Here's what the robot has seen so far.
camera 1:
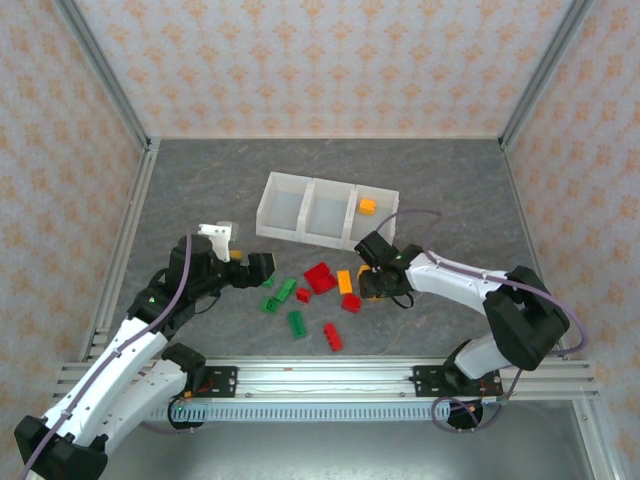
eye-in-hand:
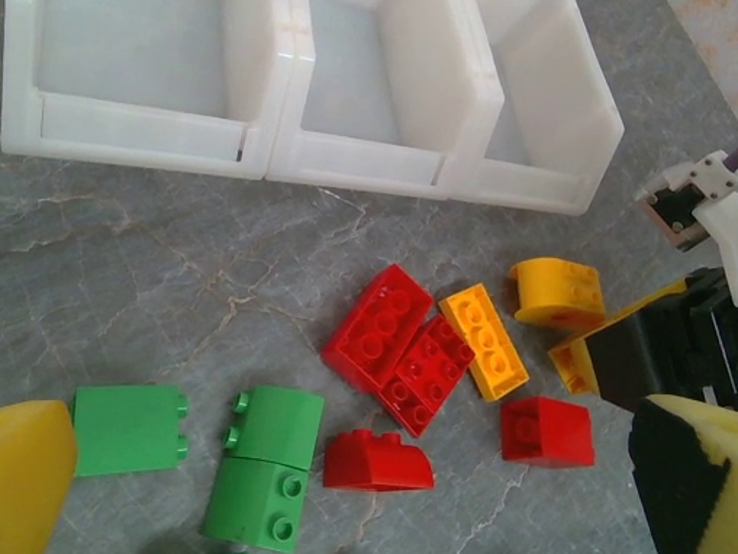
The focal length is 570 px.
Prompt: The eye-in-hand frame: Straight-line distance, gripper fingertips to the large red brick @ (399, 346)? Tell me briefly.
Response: 21.1 centimeters in a straight line.

